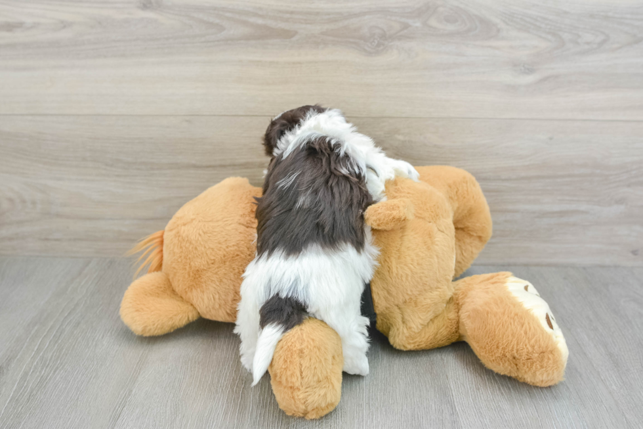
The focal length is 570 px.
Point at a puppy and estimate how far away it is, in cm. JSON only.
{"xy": [313, 234], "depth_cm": 57.6}
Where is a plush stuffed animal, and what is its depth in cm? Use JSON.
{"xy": [399, 288], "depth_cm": 62.3}
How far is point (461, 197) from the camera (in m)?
0.704
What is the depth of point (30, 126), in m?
0.794
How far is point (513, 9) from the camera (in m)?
0.714
